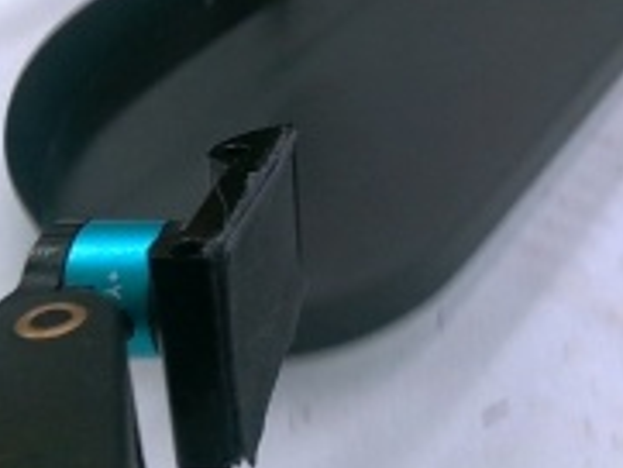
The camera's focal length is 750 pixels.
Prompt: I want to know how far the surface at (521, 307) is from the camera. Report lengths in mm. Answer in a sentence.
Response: In camera coordinates, the surface at (521, 307) has a depth of 218 millimetres.

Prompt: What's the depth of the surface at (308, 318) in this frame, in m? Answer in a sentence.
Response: The camera is separated from the surface at (308, 318) by 0.197 metres.

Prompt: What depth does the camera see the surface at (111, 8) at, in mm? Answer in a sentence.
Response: The distance between the lens and the surface at (111, 8) is 263 millimetres.

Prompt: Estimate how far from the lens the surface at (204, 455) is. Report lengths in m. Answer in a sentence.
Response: Looking through the camera, the surface at (204, 455) is about 0.085 metres away.

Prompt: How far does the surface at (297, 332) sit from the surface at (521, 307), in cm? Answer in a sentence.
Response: distance from the surface at (521, 307) to the surface at (297, 332) is roughly 6.8 centimetres

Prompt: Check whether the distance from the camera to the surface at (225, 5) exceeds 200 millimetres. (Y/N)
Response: Y

